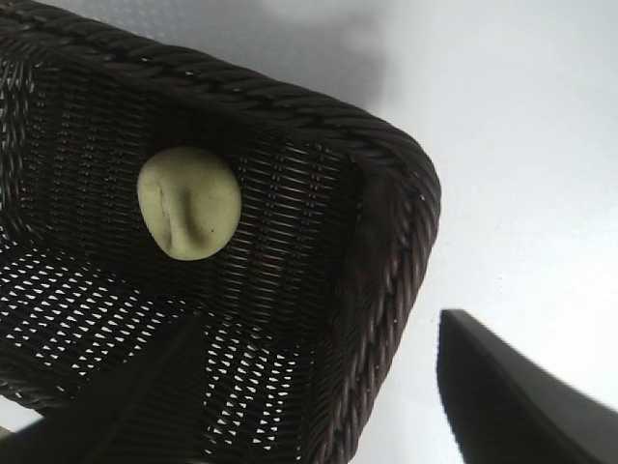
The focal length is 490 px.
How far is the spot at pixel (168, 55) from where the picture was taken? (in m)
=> 0.177 meters.
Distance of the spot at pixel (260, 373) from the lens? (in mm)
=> 280 millimeters.
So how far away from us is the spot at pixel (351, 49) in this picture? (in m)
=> 0.263 meters.
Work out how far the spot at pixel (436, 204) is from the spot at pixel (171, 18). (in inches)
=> 7.6 inches.
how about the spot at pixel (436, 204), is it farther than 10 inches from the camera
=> Nope.
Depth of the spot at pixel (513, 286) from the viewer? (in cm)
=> 27.2 centimeters.
